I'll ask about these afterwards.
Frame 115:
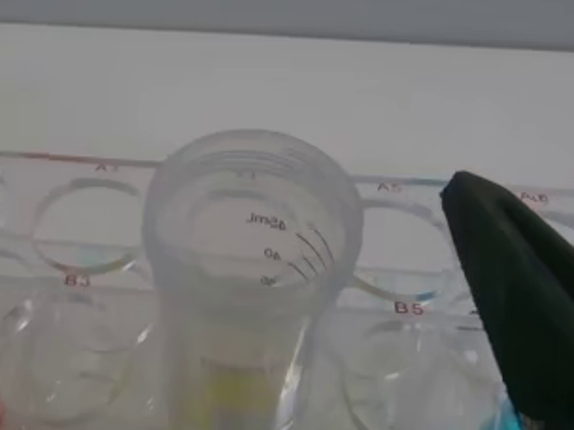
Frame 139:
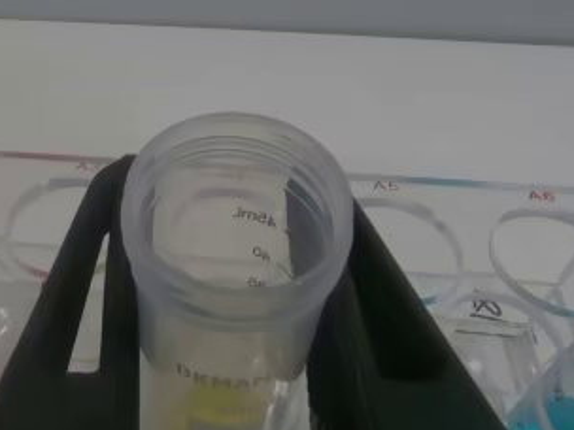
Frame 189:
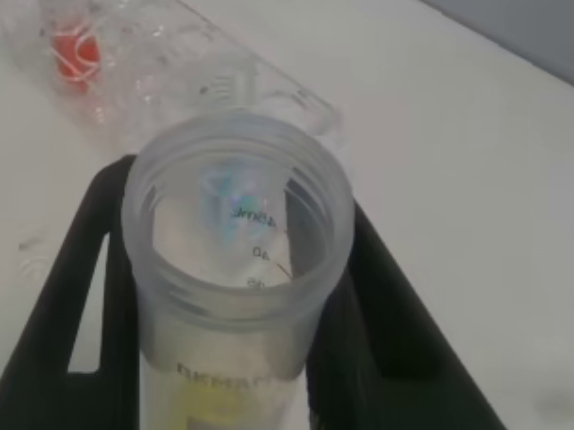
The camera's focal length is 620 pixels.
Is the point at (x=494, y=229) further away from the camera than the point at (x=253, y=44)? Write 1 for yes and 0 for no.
0
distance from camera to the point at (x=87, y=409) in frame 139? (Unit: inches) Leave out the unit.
2.7
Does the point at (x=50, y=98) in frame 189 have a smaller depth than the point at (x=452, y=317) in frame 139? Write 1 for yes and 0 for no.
0
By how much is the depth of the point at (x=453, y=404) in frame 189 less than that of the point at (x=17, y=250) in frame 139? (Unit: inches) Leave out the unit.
5.3
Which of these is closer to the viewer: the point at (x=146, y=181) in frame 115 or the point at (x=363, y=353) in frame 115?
point at (x=363, y=353) in frame 115
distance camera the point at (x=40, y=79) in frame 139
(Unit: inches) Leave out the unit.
11.2
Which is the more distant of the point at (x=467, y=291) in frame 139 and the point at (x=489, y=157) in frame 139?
point at (x=489, y=157) in frame 139
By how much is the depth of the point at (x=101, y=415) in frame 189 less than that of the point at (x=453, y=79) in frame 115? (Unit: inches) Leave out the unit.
10.2
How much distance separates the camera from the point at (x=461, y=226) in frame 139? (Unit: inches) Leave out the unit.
9.9
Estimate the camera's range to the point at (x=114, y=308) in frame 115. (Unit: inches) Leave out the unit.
7.7
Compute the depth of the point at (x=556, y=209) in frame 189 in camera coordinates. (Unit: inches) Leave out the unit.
15.3
